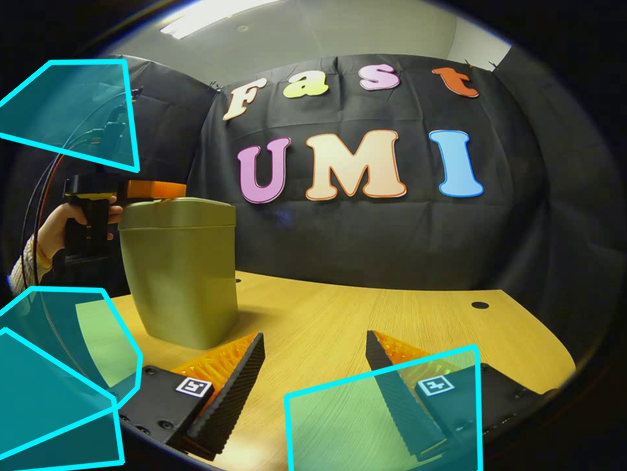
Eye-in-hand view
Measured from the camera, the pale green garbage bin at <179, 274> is 0.278 meters away.
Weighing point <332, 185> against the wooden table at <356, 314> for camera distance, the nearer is the wooden table at <356, 314>.
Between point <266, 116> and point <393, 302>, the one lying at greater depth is point <266, 116>.
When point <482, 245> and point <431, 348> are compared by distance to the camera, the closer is point <431, 348>.
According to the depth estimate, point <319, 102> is 0.788 meters from the camera.
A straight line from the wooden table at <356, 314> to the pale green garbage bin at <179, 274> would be 0.432 meters long.
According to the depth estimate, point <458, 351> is 0.256 meters from the camera.
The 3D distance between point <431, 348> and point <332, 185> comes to 0.685 meters.
